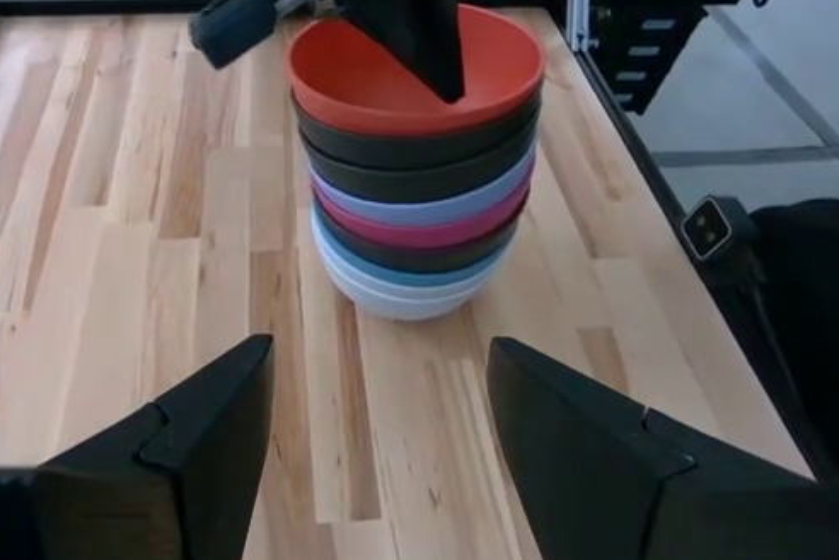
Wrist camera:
[request] How much left-right adjustment before the fingers are lined up with the white bowl near 405,291?
[reply] Right 31 millimeters
[request] The red bowl near 365,86 within 700 millimeters of the fingers' ends? Reply YES or NO.
[reply] YES
